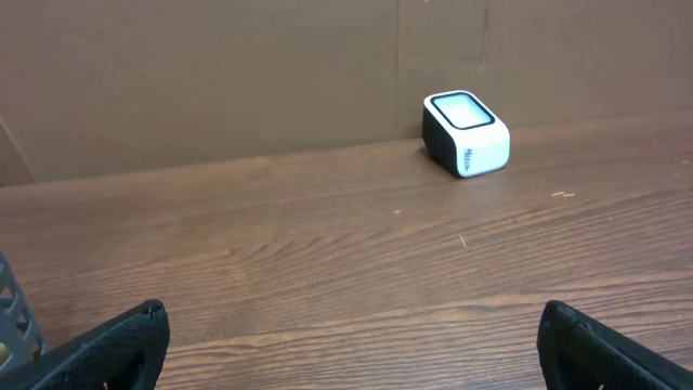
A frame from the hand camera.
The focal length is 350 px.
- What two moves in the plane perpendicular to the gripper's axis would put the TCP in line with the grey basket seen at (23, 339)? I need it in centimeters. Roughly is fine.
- 22 centimeters to the left / 12 centimeters down
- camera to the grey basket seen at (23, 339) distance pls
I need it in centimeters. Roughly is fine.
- 23 centimeters
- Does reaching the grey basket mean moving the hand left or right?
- left
